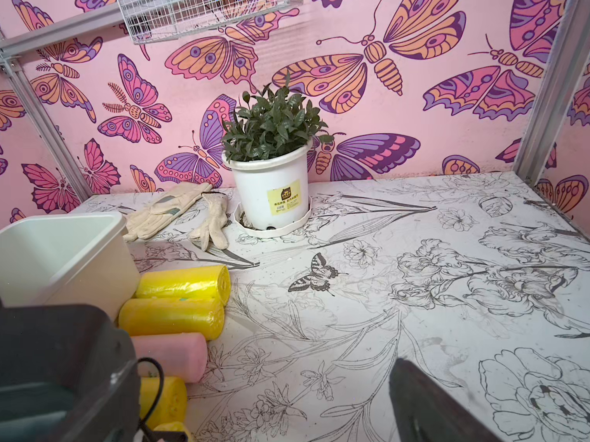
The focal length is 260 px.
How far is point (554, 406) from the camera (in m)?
0.232
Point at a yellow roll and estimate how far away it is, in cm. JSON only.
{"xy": [156, 316], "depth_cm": 33.6}
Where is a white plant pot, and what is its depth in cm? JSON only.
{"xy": [270, 181], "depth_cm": 44.4}
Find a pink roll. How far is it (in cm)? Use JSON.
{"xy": [180, 351], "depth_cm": 29.3}
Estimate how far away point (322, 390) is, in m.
0.275
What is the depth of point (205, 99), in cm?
63.7
